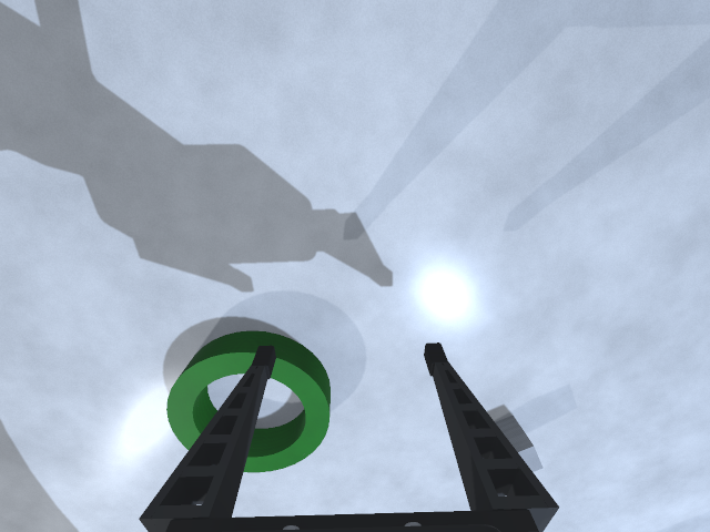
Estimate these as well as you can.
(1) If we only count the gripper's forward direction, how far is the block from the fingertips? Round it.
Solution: 1 cm
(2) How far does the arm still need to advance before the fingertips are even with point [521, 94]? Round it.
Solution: 6 cm
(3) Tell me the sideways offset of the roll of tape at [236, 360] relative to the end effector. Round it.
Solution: Left: 7 cm
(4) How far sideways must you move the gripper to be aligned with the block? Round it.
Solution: Right: 13 cm
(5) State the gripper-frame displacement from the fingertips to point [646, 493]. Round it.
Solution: Right: 30 cm, down: 22 cm, forward: 2 cm
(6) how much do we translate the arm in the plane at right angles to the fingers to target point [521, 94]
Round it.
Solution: Right: 10 cm, up: 12 cm
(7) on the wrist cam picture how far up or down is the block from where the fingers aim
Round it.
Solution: Down: 11 cm
